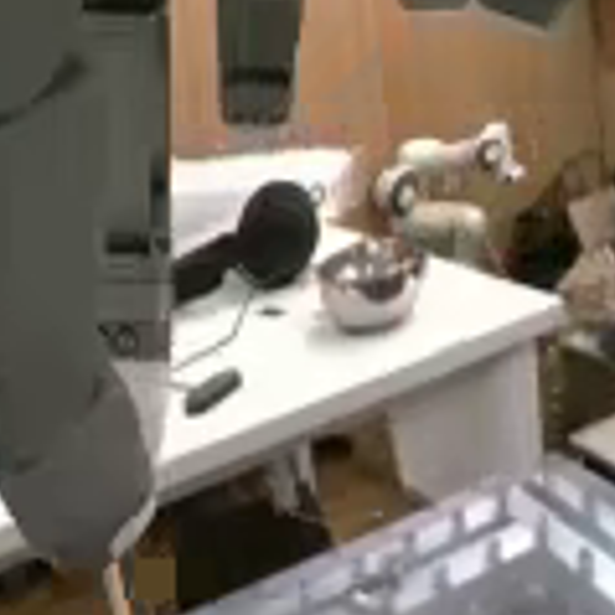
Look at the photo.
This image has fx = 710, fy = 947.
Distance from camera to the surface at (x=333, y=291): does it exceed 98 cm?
No
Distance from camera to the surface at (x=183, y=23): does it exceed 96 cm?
Yes
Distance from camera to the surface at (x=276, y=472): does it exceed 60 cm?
Yes
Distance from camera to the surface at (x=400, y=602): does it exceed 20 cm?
Yes
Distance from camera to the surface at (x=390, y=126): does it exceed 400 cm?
No
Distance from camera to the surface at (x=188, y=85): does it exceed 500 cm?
No
